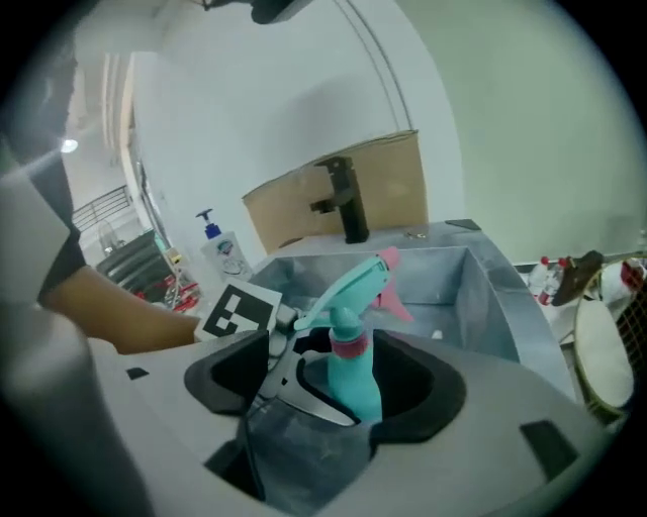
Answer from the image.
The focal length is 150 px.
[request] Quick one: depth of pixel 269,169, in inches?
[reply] 18.3 inches
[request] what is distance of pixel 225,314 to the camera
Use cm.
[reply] 12.2 centimetres
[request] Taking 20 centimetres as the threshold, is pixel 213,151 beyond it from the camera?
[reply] yes
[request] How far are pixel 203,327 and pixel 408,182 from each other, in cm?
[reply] 41.9 centimetres
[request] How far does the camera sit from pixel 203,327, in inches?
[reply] 4.1 inches
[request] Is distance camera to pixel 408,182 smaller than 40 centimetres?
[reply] yes
